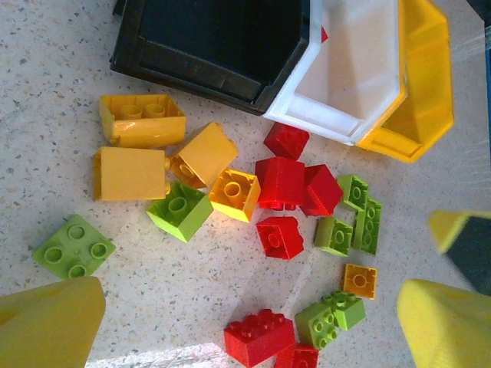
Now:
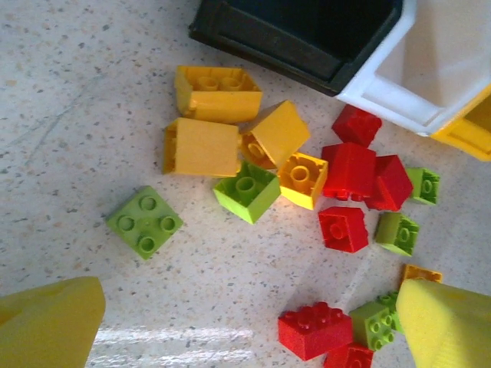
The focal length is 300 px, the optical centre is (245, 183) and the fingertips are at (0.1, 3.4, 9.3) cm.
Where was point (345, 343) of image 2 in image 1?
[289, 345]
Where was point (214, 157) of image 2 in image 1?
[141, 181]
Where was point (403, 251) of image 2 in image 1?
[339, 252]
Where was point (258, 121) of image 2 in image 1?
[185, 143]
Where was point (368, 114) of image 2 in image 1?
[295, 129]
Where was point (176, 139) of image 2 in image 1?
[101, 168]
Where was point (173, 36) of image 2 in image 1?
[96, 66]
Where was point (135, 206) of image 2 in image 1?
[62, 236]
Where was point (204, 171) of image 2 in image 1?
[132, 195]
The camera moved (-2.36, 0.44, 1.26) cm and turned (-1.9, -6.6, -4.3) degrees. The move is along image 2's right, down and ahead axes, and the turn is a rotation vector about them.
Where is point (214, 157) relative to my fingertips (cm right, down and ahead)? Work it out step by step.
Match in image 1: (141, 181)
Lens distortion: small
With the camera's turn undone = (141, 181) rotated by (1.9, 6.6, 4.3) degrees = (179, 165)
Disparity in x = 179 - 214 = -35 px
Pixels from centre = 179 - 245 = -66 px
Depth = (focal length * move right - pixels from centre * move ahead) / disparity = (300 * (-2.36) - (-66) * 1.26) / (-35) = (-708 - (-83.16)) / (-35) = -624.84 / (-35) = 17.9 cm
Right of the camera = (x - centre x) * depth / focal length = (214 - 245) * 17.9 / 300 = -1.8 cm
Down from the camera = (y - centre y) * depth / focal length = (157 - 183) * 17.9 / 300 = -1.6 cm
Offset = (right, down, depth) - fingertips = (-1.8, -1.6, 17.9) - (0.1, 3.4, 9.3) = (-1.9, -5.0, 8.6) cm
Between the fingers? no
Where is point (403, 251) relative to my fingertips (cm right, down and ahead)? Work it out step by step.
Match in image 1: (339, 252)
Lens distortion: small
With the camera's turn undone = (339, 252) rotated by (1.9, 6.6, 4.3) degrees = (372, 253)
Disparity in x = 372 - 403 = -31 px
Pixels from centre = 372 - 245 = 127 px
Depth = (focal length * move right - pixels from centre * move ahead) / disparity = (300 * (-2.36) - 127 * 1.26) / (-31) = (-708 - 160.02) / (-31) = -868.02 / (-31) = 28.0 cm
Right of the camera ≈ 14.9 cm
Down from the camera ≈ 6.5 cm
Offset = (right, down, depth) - fingertips = (14.9, 6.5, 28.0) - (0.1, 3.4, 9.3) = (14.8, 3.1, 18.7) cm
Between the fingers? no
